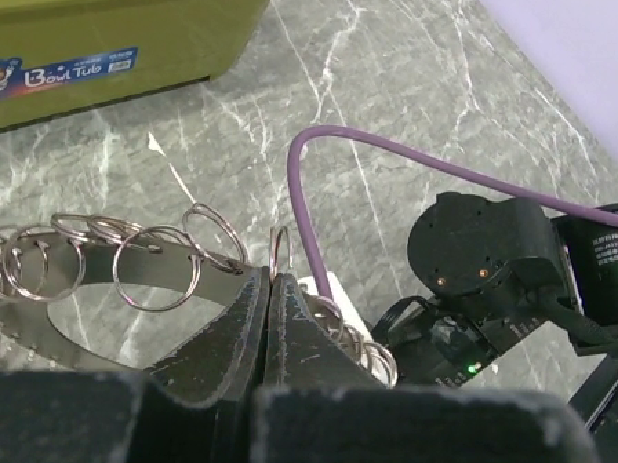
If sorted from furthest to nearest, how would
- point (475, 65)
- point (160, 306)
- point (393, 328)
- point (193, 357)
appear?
point (475, 65) > point (160, 306) > point (393, 328) > point (193, 357)

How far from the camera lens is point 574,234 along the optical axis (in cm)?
32.9

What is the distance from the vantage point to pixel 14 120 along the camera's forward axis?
412 mm

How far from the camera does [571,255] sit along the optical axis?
0.33m

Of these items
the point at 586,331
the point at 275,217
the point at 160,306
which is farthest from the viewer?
the point at 275,217

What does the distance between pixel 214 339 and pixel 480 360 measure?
0.920 ft

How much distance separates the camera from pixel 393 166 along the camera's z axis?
1.951ft

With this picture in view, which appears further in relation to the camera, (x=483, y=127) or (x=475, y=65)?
(x=475, y=65)

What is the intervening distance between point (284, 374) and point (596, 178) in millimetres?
780

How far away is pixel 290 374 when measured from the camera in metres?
0.08

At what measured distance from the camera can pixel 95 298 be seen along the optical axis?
0.41 m

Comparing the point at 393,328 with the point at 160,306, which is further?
the point at 160,306

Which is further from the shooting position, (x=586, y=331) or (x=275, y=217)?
(x=275, y=217)

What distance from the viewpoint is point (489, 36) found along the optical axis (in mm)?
798

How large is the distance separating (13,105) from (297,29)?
35.0 cm

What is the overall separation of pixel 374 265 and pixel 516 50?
488 mm

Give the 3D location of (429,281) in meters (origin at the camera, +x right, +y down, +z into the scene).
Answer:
(0.063, 0.026, 0.285)

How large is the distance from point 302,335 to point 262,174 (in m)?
0.43

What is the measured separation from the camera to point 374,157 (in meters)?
0.59

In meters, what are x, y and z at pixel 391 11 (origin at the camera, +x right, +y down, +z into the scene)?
(0.111, -0.298, 0.725)

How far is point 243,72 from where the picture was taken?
1.864 ft

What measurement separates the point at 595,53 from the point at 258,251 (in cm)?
62.4

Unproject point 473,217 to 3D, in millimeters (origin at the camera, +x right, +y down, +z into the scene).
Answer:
(86, -8, 284)
